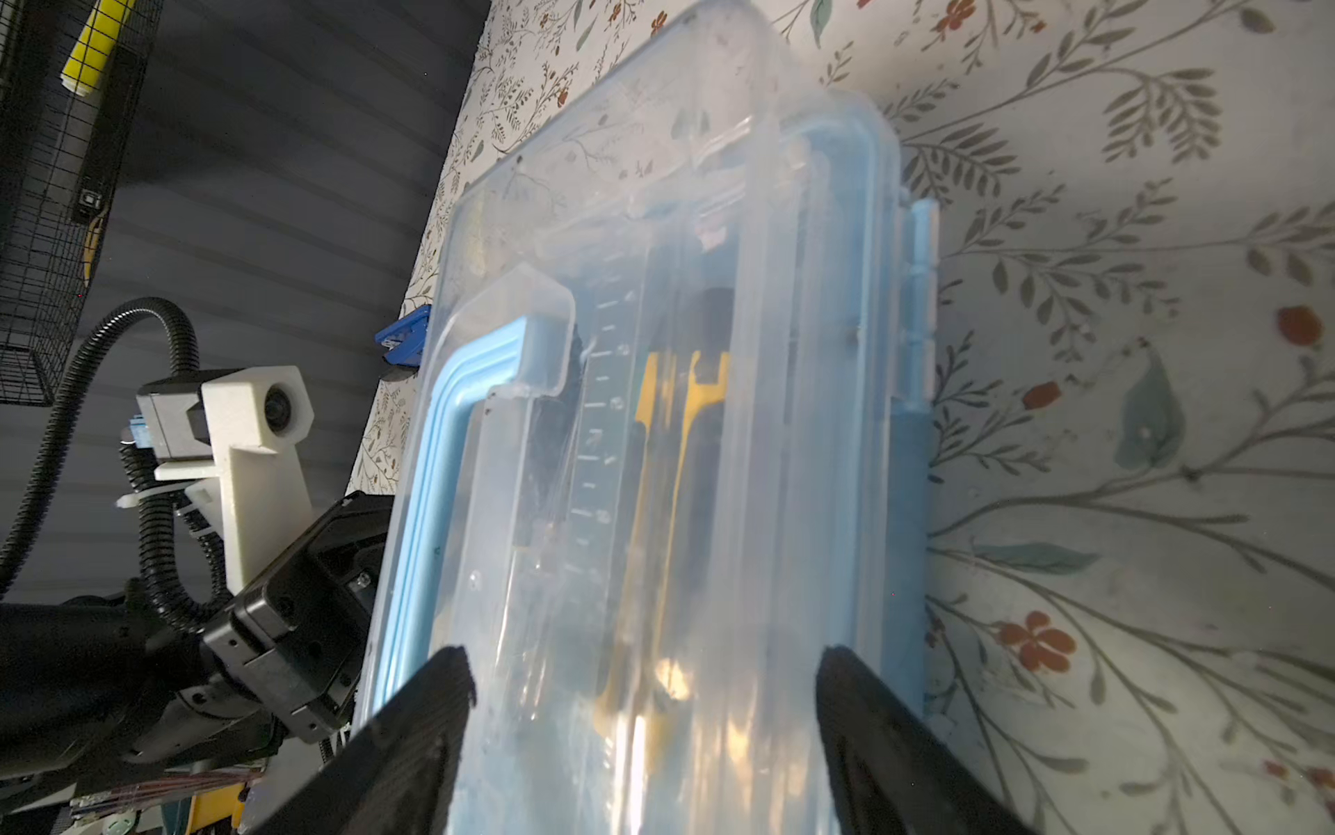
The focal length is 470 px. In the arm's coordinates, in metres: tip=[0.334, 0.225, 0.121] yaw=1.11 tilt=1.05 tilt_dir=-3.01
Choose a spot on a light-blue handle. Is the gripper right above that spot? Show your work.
Light-blue handle: pixel (484, 363)
Going straight down, the gripper lands at: (849, 631)
Offset right in the picture ≈ -0.037 m
Offset up in the picture ≈ 0.069 m
Picture right, in the arm's axes = (cos(yaw), sin(yaw)) = (cos(1.11), sin(1.11)) = (0.445, 0.896)
Picture up, in the arm's axes = (-sin(yaw), cos(yaw)) = (-0.896, 0.445)
Move = offset right × picture right + offset up × picture up = -0.037 × (0.445, 0.896) + 0.069 × (-0.896, 0.445) = (-0.078, -0.002) m
New position = tip + move = (0.334, 0.225) + (-0.078, -0.002) = (0.256, 0.223) m
Distance to move = √((-0.078)² + (-0.002)²) = 0.078 m
Lined up (within 0.02 m)? 0.078 ≥ 0.02, so no
